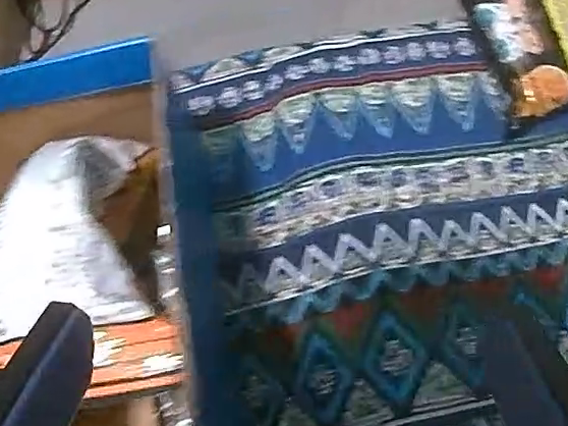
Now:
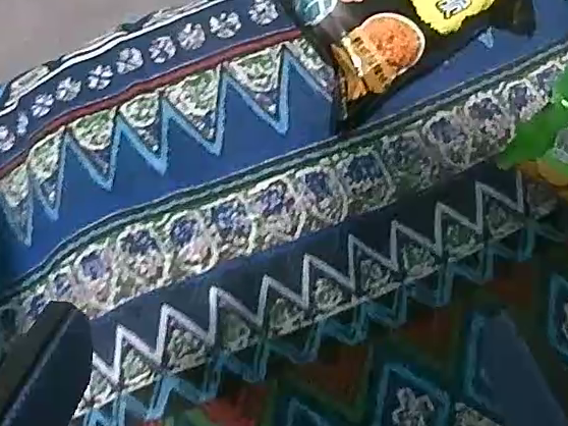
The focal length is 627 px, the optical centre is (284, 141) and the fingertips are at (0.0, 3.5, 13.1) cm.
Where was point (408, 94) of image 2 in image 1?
[551, 124]
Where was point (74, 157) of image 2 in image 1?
[322, 113]
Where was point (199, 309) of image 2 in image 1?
[404, 231]
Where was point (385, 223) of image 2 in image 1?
[526, 204]
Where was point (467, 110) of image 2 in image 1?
out of view
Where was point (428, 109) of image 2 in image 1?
[562, 137]
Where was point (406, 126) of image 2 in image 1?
[547, 145]
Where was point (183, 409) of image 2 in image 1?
[387, 294]
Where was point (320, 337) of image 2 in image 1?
[480, 266]
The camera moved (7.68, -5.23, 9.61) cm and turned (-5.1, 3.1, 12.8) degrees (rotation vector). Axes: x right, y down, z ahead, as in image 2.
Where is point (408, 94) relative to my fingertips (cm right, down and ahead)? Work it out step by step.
Match in image 1: (551, 124)
Lens distortion: too large to triangulate
Depth by eye ≈ 24.6 cm
Right of the camera = (x - centre x) × depth / focal length = (408 - 284) × 24.6 / 627 = 4.9 cm
Down from the camera = (y - centre y) × depth / focal length = (94 - 141) × 24.6 / 627 = -1.8 cm
From the fingertips = (right, down, depth) - fingertips = (4.9, -1.8, 24.6) - (0.0, 3.5, 13.1) = (4.9, -5.3, 11.5) cm
Is that point where the fingertips would close? no
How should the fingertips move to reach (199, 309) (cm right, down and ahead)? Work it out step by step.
Match in image 1: (404, 231)
Lens distortion: small
With the camera's turn undone = (404, 231) rotated by (5.1, -3.1, -12.8) degrees = (379, 150)
Shift in x = 379 - 199 = 180 px
Pixels from centre = 379 - 284 = 95 px
Depth = (focal length × move right - pixels from centre × move ahead) / shift = (627 × 7.68 - 95 × 9.61) / 180 = (4815.36 - 912.95) / 180 = 3902.41 / 180 = 21.7 cm
Right of the camera ≈ -3.1 cm
Down from the camera ≈ 6.0 cm
From the fingertips = (right, down, depth) - fingertips = (-3.1, 6.0, 21.7) - (0.0, 3.5, 13.1) = (-3.1, 2.5, 8.6) cm
Is that point where the fingertips would close? no
